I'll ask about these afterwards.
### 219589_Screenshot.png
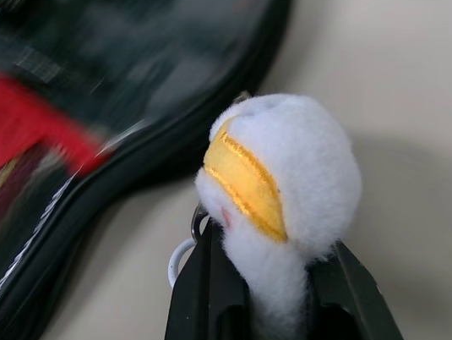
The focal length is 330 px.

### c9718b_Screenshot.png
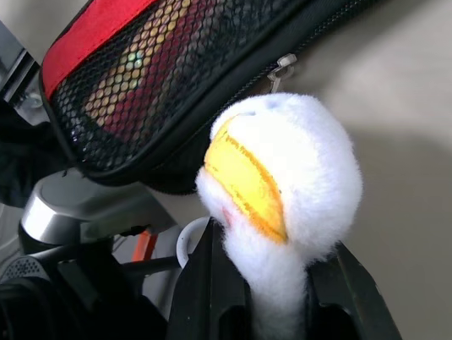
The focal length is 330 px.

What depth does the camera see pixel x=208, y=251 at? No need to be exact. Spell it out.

Seventy-two millimetres

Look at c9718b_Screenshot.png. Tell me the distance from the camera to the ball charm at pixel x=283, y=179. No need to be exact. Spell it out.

Sixty millimetres

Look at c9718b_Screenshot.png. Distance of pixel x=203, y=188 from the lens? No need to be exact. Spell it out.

Seventy-four millimetres

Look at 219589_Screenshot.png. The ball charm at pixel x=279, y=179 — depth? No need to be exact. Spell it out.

Sixty-two millimetres

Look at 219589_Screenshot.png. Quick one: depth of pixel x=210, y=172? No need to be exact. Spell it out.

Seventy-two millimetres

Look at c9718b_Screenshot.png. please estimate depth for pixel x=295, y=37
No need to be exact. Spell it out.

One hundred fifteen millimetres

